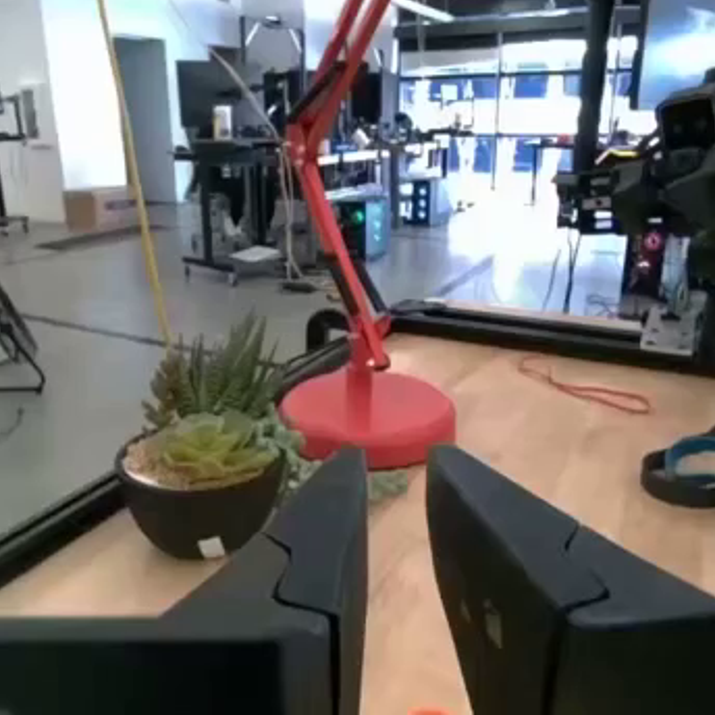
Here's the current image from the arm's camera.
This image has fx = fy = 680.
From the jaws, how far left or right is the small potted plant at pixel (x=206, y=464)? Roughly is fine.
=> left 8 cm
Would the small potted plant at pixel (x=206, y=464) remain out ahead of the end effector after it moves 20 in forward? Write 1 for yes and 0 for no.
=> 0
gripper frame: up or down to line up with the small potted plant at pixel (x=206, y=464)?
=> down
